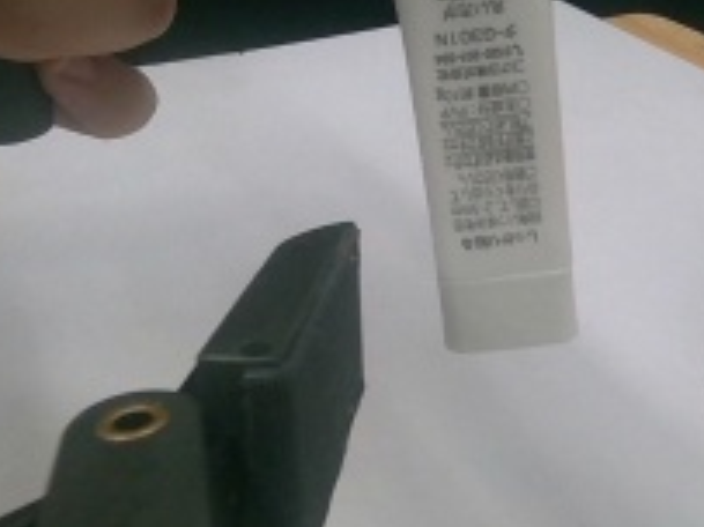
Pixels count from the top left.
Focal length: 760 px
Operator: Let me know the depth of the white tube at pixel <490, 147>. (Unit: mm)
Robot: About 100 millimetres.
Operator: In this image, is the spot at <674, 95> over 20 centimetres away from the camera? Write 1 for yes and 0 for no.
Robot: 1
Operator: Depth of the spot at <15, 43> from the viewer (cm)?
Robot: About 15.1 centimetres.
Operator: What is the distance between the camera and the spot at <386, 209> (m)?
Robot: About 0.324 metres.
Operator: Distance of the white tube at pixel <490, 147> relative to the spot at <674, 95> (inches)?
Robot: About 14.4 inches.
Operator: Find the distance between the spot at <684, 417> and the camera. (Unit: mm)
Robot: About 224 millimetres.
